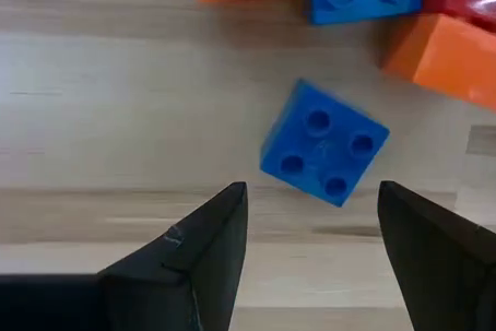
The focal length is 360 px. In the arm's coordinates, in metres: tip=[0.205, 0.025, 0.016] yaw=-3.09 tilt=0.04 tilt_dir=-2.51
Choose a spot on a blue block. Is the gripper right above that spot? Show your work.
Blue block: pixel (325, 141)
Going straight down, the gripper lands at: (319, 188)
Gap right in the picture ≈ 0.002 m
Gap up in the picture ≈ 0.015 m
Picture right, in the arm's axes = (cos(yaw), sin(yaw)) = (cos(-3.09), sin(-3.09)) = (-0.999, -0.052)
Picture up, in the arm's axes = (-sin(yaw), cos(yaw)) = (0.052, -0.999)
Move = gap right × picture right + gap up × picture up = 0.002 × (-0.999, -0.052) + 0.015 × (0.052, -0.999) = (-0.001, -0.015) m
Target = tip + move = (0.205, 0.025) + (-0.001, -0.015) = (0.204, 0.010) m
Length of the move = √((-0.001)² + (-0.015)²) = 0.015 m
Lined up (within 0.02 m)? 0.015 < 0.02, so yes
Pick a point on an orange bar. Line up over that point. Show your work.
Orange bar: pixel (453, 58)
Going straight down, the gripper lands at: (319, 188)
Gap right in the picture ≈ 0.036 m
Gap up in the picture ≈ 0.042 m
Picture right, in the arm's axes = (cos(yaw), sin(yaw)) = (cos(-3.09), sin(-3.09)) = (-0.999, -0.052)
Picture up, in the arm's axes = (-sin(yaw), cos(yaw)) = (0.052, -0.999)
Move = gap right × picture right + gap up × picture up = 0.036 × (-0.999, -0.052) + 0.042 × (0.052, -0.999) = (-0.034, -0.044) m
Target = tip + move = (0.205, 0.025) + (-0.034, -0.044) = (0.171, -0.019) m
Length of the move = √((-0.034)² + (-0.044)²) = 0.056 m
Lined up before moving (within 0.02 m)? 0.056 ≥ 0.02, so no
